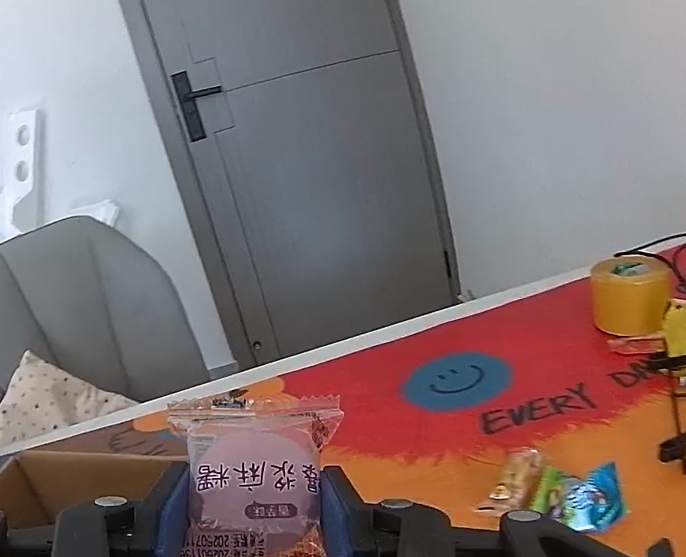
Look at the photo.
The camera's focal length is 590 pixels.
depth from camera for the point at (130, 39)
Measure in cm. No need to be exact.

about 170 centimetres

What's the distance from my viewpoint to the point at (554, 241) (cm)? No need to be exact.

about 140 centimetres

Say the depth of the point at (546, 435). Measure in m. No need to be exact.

about 0.39 metres

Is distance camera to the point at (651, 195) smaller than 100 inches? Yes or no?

yes

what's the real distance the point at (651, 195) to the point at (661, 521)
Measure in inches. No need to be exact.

about 33 inches

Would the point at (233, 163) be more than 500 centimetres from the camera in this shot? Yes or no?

no

